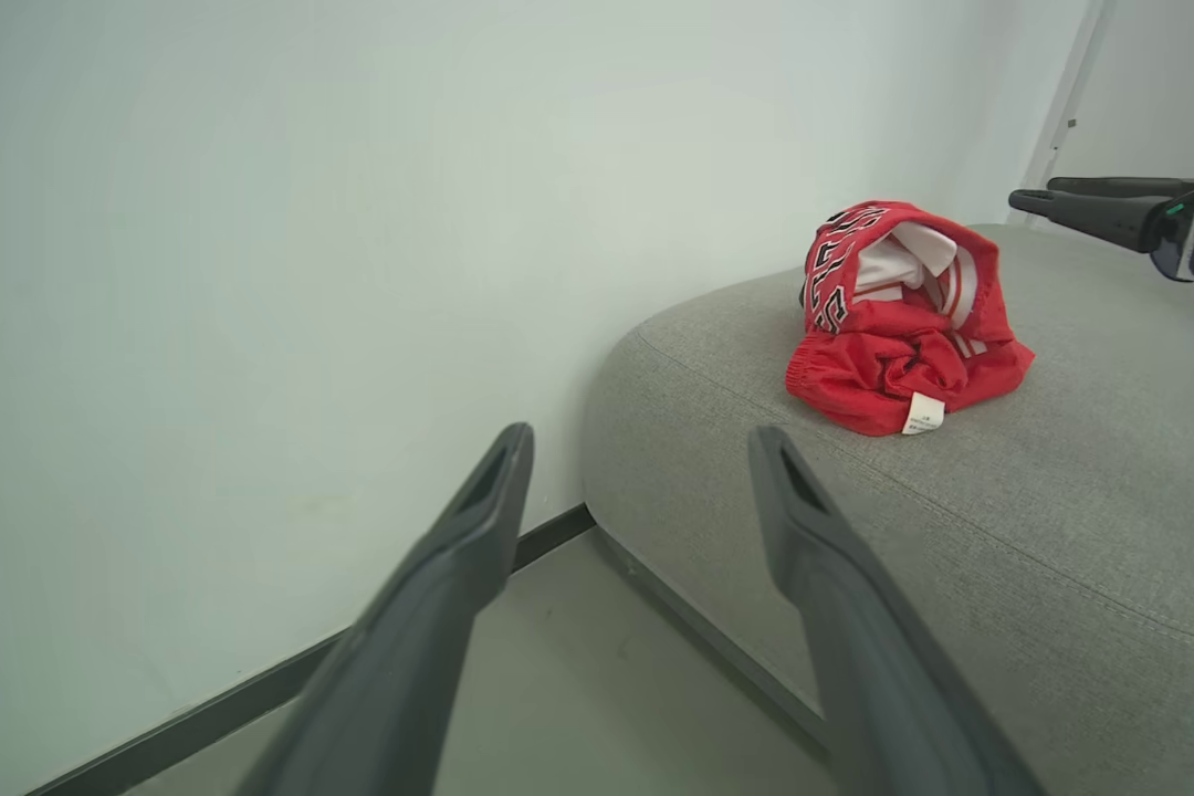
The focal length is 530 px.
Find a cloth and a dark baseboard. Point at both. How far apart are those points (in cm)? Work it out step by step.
Cloth: pixel (902, 296), depth ≈ 40.6 cm
Dark baseboard: pixel (234, 709), depth ≈ 48.4 cm
Difference in the image plane ≈ 70.0 cm
Depth difference = 48.4 - 40.6 = 7.8 cm
Total distance = sqrt(difference in the image plane^2 + depth difference^2) = sqrt(70.0^2 + 7.8^2) = 70.4 cm
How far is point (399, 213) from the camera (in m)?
0.400
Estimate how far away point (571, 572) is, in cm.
68.3
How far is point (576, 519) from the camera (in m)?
0.742
